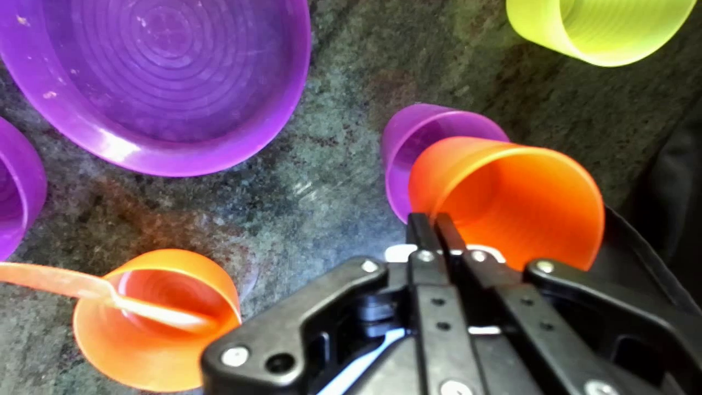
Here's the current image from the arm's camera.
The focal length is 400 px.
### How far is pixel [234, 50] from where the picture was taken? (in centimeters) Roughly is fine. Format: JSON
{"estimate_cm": 27}

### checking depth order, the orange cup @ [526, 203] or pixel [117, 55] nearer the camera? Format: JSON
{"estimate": "orange cup @ [526, 203]"}

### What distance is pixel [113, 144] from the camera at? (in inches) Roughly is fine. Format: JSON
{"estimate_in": 11}

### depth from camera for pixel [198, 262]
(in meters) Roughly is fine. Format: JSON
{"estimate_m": 0.31}

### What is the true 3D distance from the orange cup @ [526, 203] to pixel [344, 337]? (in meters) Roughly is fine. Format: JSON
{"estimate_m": 0.13}

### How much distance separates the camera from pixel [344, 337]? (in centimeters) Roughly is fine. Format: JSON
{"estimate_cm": 12}

